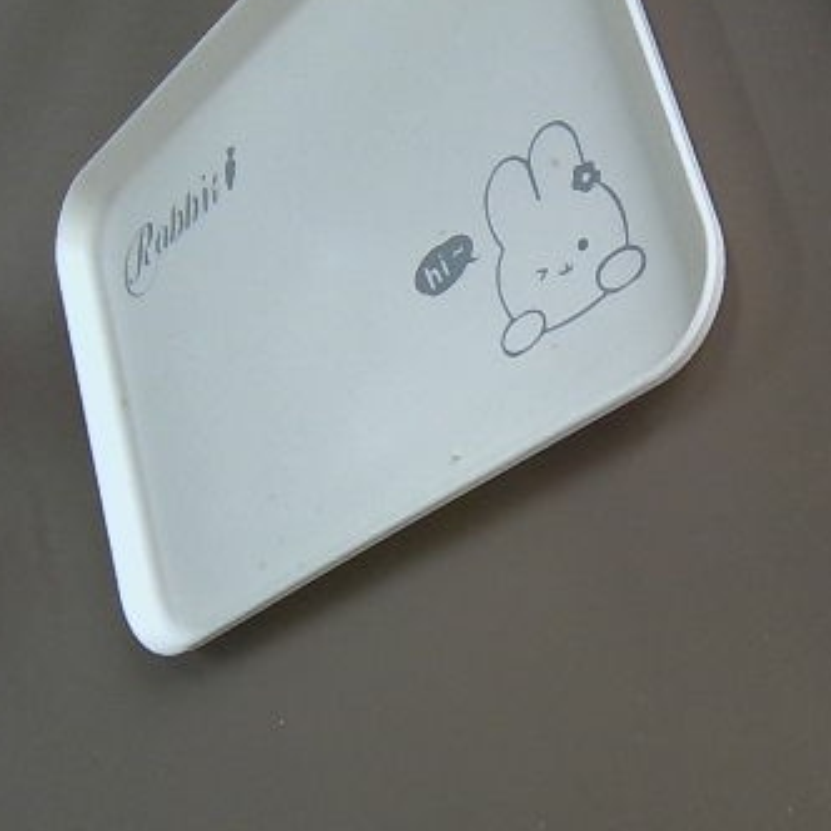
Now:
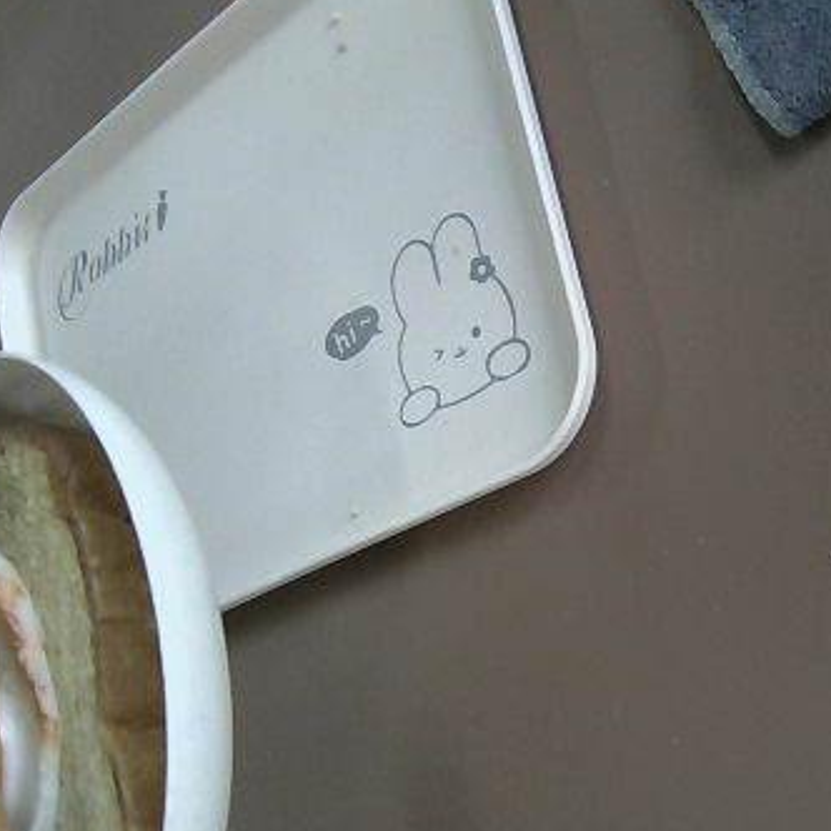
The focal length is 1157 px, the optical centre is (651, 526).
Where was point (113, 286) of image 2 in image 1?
[182, 254]
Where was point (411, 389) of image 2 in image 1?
[513, 315]
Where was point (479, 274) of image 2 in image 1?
[583, 182]
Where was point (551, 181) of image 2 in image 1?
[662, 67]
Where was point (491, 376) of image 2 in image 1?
[603, 289]
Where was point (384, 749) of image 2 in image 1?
[503, 708]
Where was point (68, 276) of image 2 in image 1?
[134, 251]
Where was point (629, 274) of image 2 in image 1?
[754, 157]
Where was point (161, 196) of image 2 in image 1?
[229, 153]
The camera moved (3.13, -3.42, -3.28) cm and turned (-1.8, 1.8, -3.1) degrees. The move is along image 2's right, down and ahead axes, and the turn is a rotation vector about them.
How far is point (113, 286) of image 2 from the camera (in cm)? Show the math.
Same point in image 1: (182, 254)
Lens distortion: small
Corrected for the turn = (182, 254) rotated by (1.8, -1.8, 3.1) degrees = (152, 185)
Disparity in y = 185 − 286 = -101 px
Pixels from centre = 185 − 526 = -341 px
Depth = (focal length × move down − pixels from centre × move ahead) ÷ disparity = (1157 × (-3.42) − (-341) × (-3.28)) ÷ (-101) = (-3956.94 − 1118.48) ÷ (-101) = -5075.42 ÷ (-101) = 50.3 cm
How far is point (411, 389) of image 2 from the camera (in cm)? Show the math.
Same point in image 1: (513, 315)
Lens distortion: small
Corrected for the turn = (513, 315) rotated by (1.8, -1.8, 3.1) degrees = (488, 268)
Disparity in y = 268 − 389 = -121 px
Pixels from centre = 268 − 526 = -258 px
Depth = (focal length × move down − pixels from centre × move ahead) ÷ disparity = (1157 × (-3.42) − (-258) × (-3.28)) ÷ (-121) = (-3956.94 − 846.24) ÷ (-121) = -4803.18 ÷ (-121) = 39.7 cm
